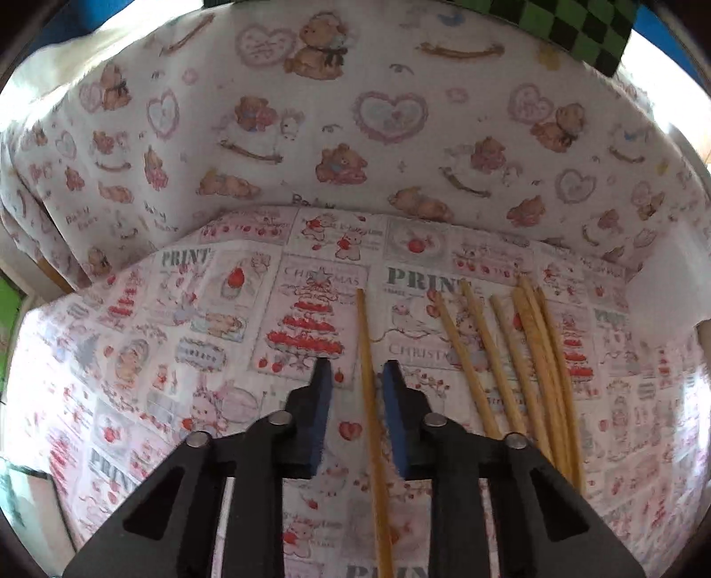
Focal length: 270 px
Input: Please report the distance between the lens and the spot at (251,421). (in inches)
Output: Looks like 4.5in.
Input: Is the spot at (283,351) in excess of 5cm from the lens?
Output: yep
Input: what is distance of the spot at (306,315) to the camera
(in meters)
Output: It's about 0.144m away.
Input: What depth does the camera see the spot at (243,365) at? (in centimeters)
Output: About 12.9cm.
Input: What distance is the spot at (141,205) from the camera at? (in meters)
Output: Around 0.167m.
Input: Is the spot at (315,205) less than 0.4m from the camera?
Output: yep
